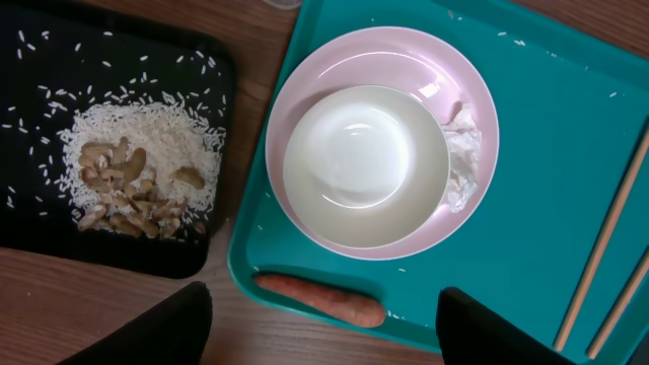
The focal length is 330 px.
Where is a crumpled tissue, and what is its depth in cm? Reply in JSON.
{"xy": [461, 161], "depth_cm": 26.5}
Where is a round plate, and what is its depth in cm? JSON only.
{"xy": [309, 81], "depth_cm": 25.3}
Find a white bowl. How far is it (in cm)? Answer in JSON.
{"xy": [366, 166], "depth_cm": 28.0}
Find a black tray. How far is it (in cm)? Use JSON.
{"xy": [42, 233], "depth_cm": 28.4}
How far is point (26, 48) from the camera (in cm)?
25.3
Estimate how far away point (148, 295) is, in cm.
31.0
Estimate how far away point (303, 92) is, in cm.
25.6
